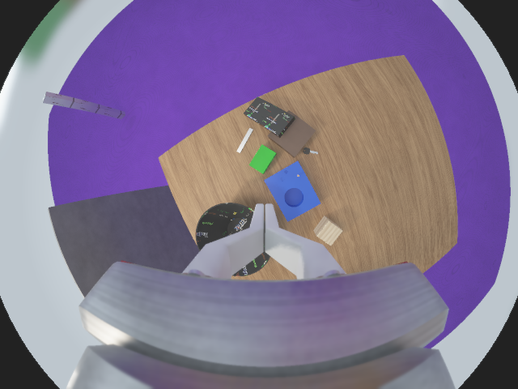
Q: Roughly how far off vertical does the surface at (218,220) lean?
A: About 37°.
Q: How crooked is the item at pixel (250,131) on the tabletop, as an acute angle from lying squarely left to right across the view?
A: About 61°.
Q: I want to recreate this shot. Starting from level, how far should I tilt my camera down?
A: About 79°.
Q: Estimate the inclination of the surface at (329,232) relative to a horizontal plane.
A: About 0°.
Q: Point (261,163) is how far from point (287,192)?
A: About 108 mm.
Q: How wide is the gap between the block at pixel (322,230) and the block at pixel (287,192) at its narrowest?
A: About 45 mm.
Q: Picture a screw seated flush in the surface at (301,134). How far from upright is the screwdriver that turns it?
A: About 0°.
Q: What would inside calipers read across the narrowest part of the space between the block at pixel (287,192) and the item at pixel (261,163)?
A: About 15 mm.
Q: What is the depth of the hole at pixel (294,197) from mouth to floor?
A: About 27 mm.
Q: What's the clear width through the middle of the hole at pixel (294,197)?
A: About 51 mm.
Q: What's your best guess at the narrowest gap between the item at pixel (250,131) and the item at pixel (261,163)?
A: About 44 mm.
